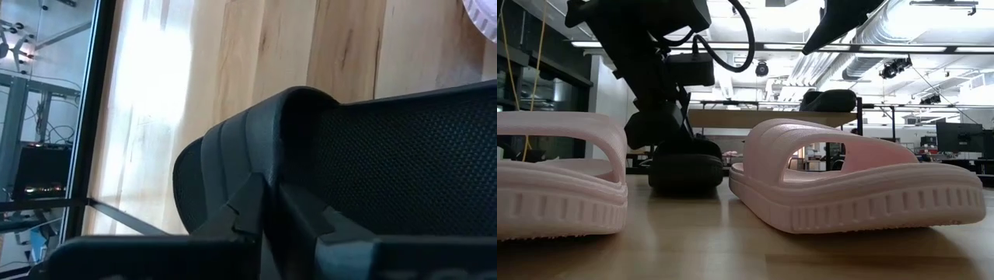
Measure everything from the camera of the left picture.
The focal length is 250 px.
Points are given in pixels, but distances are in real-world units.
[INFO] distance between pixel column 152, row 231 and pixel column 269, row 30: 23.4 centimeters
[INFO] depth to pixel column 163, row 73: 28.9 centimeters
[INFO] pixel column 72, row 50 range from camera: 278.6 centimeters
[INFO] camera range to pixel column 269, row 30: 20.5 centimeters
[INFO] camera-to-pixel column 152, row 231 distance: 27.3 centimeters
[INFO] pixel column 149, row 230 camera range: 27.8 centimeters
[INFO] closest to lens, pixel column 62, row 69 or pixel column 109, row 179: pixel column 109, row 179
